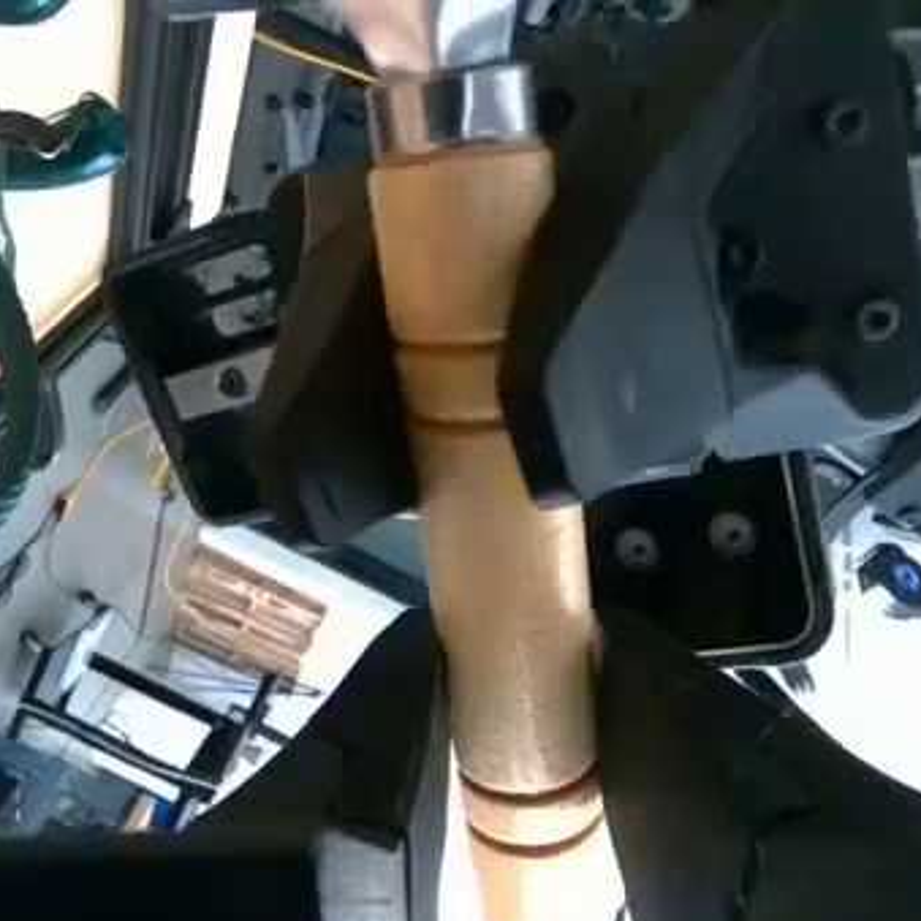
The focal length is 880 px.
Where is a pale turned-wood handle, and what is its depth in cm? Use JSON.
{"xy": [463, 199], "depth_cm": 7.4}
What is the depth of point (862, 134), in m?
0.10
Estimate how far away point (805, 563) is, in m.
0.16
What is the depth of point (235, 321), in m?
0.17
